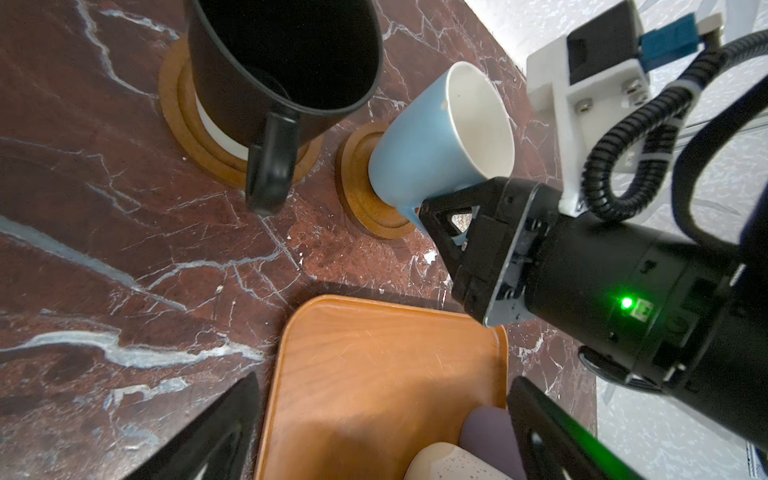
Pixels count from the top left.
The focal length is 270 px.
How far away is the black cup at x=286, y=59 from the hand's fingertips?
Answer: ~0.202 m.
Needed: the hand-frame displacement taking the fingertips to the light blue cup at x=446, y=145.
Answer: 0.042 m to the right; 0.060 m up; 0.115 m forward.
If we only count the gripper's forward direction, how far is the brown wooden coaster at x=377, y=217 from the fingertips?
Answer: ~0.179 m.
